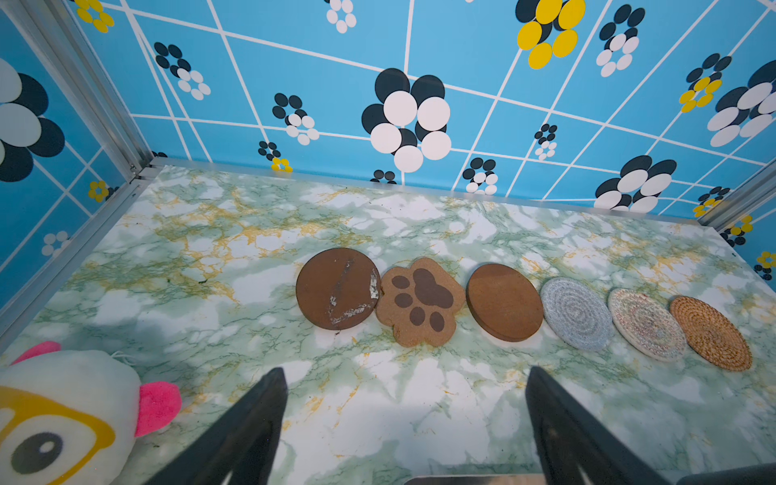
- How far to go forward till I'm level with the brown disc at pixel [338, 281]? Round it.
- Approximately 0.24m
- Say whether the brown disc at pixel [338, 281] is left of the gripper. (yes/no)
- Yes
